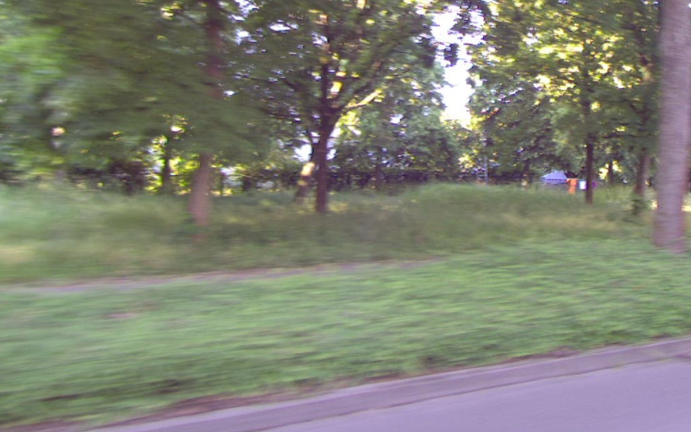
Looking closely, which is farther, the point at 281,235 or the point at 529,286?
the point at 281,235

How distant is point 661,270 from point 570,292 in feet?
5.41

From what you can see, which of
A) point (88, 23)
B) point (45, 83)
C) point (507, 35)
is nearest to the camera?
point (88, 23)

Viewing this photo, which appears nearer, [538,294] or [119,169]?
[538,294]

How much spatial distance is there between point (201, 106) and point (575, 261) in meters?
5.94

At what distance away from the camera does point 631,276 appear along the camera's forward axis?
7181 millimetres

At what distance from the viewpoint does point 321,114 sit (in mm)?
18343

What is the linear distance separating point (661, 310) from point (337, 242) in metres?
6.60

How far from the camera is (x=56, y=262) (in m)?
9.65

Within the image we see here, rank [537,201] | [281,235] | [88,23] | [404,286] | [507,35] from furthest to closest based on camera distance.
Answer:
[537,201]
[507,35]
[281,235]
[88,23]
[404,286]

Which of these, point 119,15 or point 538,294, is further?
point 119,15

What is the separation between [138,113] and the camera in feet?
33.4

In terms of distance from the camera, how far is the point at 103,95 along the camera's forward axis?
10148 millimetres

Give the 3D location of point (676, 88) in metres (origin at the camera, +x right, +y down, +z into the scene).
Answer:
(4.36, -1.60, 8.49)

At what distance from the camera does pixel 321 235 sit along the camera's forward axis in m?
12.9

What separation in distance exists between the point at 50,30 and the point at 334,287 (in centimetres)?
535

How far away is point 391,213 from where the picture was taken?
54.9 ft

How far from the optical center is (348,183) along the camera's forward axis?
3765 centimetres

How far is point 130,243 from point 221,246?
4.95 ft

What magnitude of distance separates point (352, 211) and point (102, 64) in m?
9.00

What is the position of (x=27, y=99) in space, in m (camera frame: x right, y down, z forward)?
(-4.34, -1.56, 9.65)

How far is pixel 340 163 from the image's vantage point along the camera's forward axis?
35426mm

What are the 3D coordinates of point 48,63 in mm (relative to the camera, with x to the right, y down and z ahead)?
(-4693, -2345, 11096)
